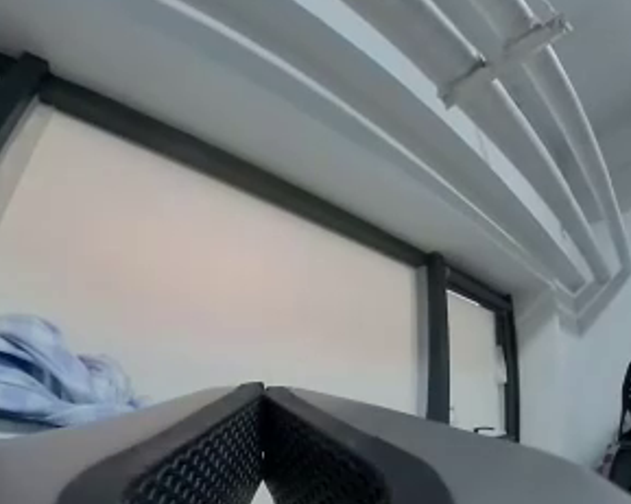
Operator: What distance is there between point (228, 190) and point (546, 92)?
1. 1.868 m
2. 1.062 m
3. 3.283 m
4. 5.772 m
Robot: 2. 1.062 m
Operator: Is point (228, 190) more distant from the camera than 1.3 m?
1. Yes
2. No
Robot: 2. No
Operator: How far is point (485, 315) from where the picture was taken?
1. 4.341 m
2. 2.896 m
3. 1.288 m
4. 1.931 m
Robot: 4. 1.931 m
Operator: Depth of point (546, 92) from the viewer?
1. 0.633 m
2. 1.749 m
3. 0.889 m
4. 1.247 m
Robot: 3. 0.889 m
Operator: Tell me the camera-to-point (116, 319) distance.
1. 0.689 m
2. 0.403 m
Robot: 1. 0.689 m
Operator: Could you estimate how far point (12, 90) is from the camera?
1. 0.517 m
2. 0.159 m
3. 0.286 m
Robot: 1. 0.517 m
